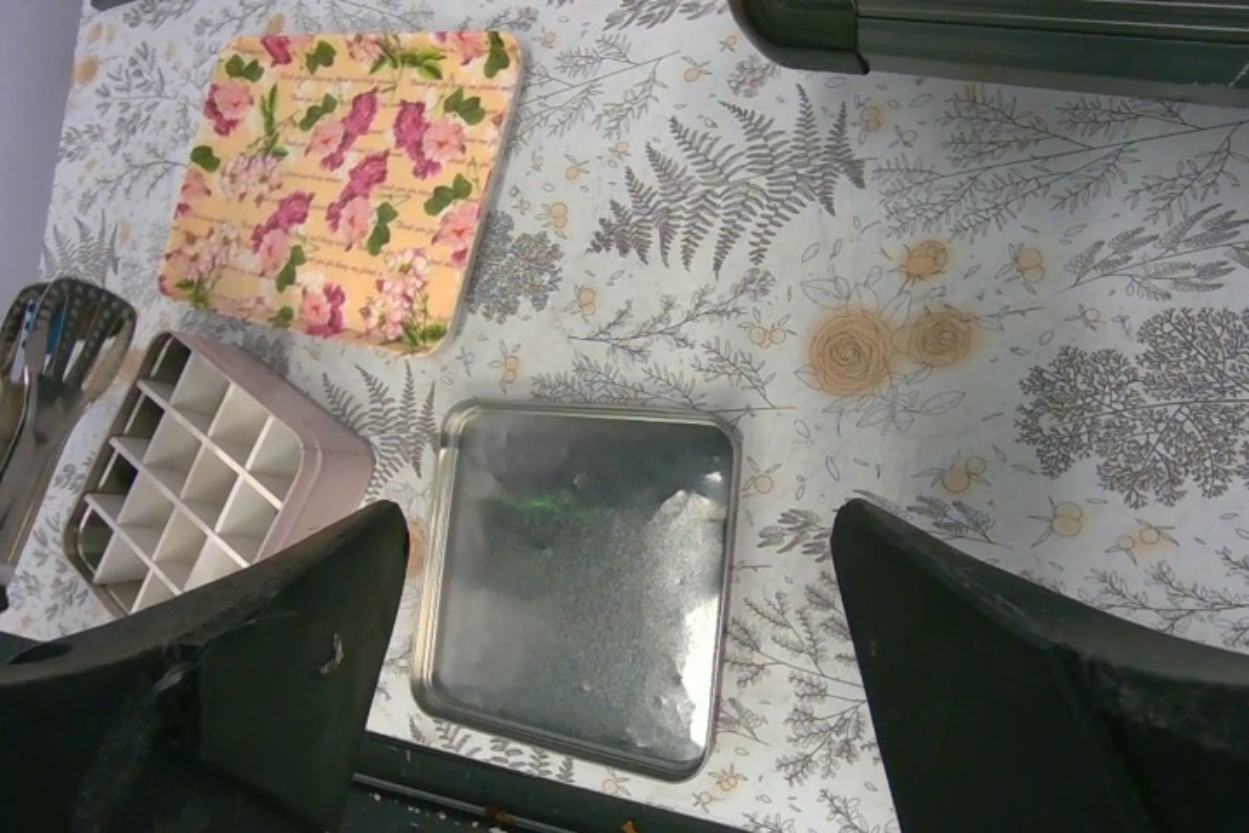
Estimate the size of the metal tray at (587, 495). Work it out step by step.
Real span ≈ 18.7 cm
Opposite edges: (557, 748), (598, 409)
Span in pixels = √((598 − 557)² + (748 − 409)²) = 341 px
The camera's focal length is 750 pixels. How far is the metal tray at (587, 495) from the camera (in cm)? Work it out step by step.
Distance from the camera = focal length × real span ÷ span in pixels = 750 × 18.7 ÷ 341 = 41.1 cm
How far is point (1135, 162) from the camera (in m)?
0.33
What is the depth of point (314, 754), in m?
0.10
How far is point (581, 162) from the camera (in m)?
0.45
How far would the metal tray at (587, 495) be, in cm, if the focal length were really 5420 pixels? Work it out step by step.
Distance from the camera = focal length × real span ÷ span in pixels = 5420 × 18.7 ÷ 341 = 297.2 cm
